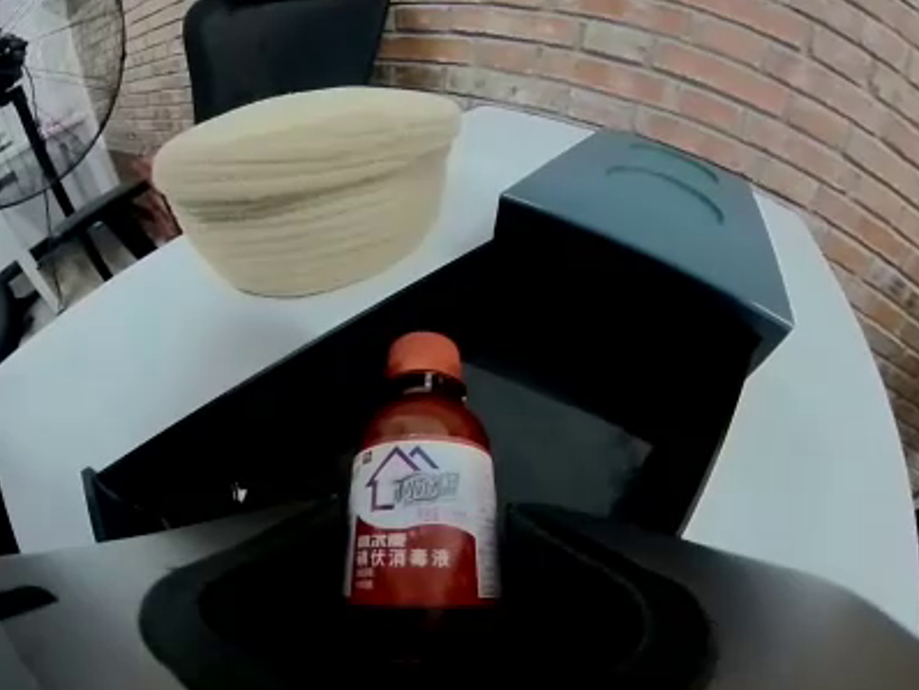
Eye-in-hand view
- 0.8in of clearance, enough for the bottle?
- no
